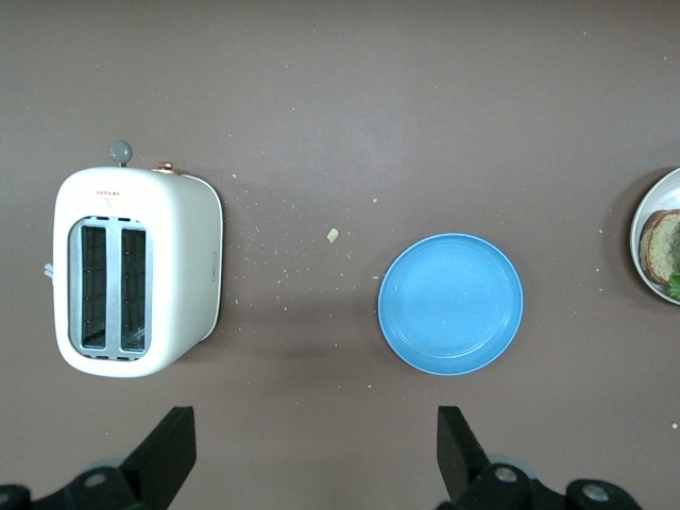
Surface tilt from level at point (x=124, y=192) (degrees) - 6°
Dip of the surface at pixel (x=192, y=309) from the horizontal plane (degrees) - 89°
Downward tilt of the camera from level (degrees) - 84°
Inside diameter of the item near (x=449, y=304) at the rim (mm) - 186 millimetres
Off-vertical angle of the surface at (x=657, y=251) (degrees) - 83°
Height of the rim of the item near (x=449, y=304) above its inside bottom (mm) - 17 millimetres
